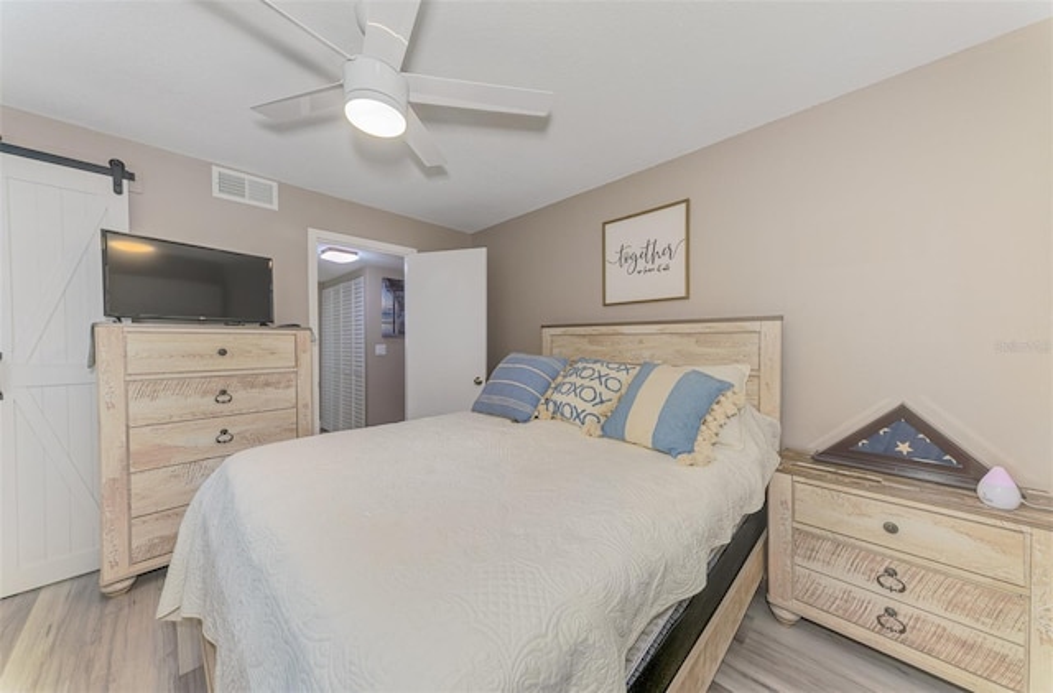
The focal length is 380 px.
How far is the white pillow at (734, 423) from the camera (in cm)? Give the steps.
Opposite edges: (731, 363), (731, 447)
Actual span ~ 39.1 cm
Apparent span = 447 - 363 = 84 px
Distance = focal length * actual span / apparent span = 380 * 39.1 / 84 = 176.9 cm
